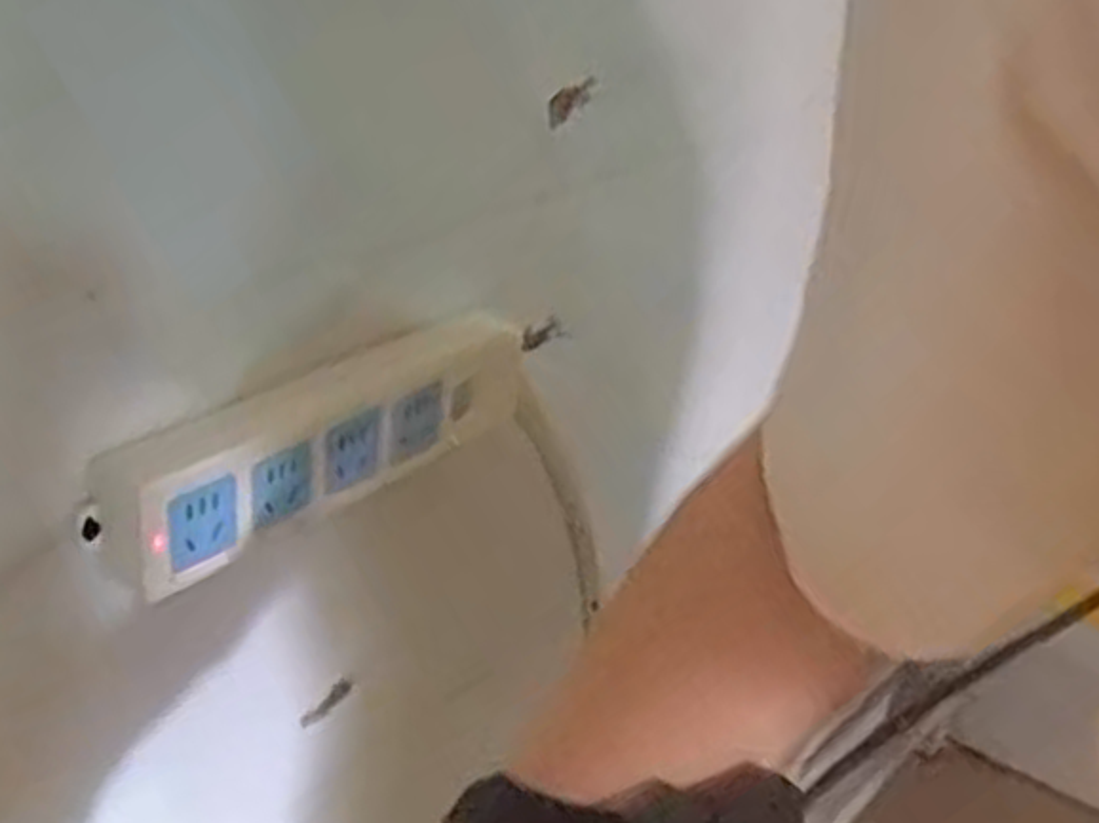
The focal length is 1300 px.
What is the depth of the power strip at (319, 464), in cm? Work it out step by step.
Edge pixels: (85, 546), (520, 329)
Actual size ≈ 21.5 cm
Size in the image = sqrt((520 - 85)^2 + (546 - 329)^2) = 486 px
Distance = focal length * actual size / size in the image = 1300 * 21.5 / 486 = 57.5 cm
